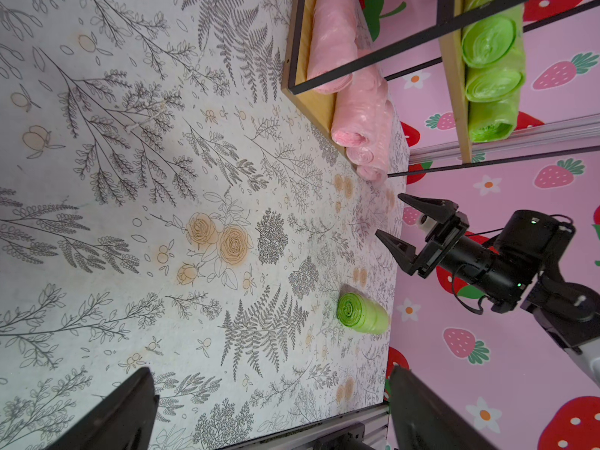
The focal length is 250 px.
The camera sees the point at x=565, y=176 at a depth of 665 mm.
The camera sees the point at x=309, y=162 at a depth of 360 mm.
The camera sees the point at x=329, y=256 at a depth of 405 mm.
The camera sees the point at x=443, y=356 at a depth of 644 mm.
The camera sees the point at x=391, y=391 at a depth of 96 mm.
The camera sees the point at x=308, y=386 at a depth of 356 mm.
